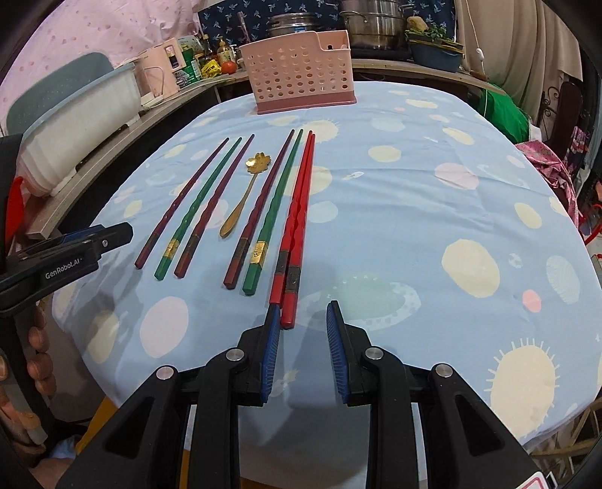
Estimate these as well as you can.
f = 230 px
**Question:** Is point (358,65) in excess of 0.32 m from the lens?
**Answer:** Yes

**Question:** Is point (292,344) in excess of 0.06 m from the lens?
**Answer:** Yes

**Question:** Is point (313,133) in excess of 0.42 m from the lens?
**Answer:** No

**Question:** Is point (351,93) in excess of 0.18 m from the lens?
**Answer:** Yes

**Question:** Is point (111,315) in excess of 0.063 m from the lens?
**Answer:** Yes

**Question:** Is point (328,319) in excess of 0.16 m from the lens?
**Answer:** No

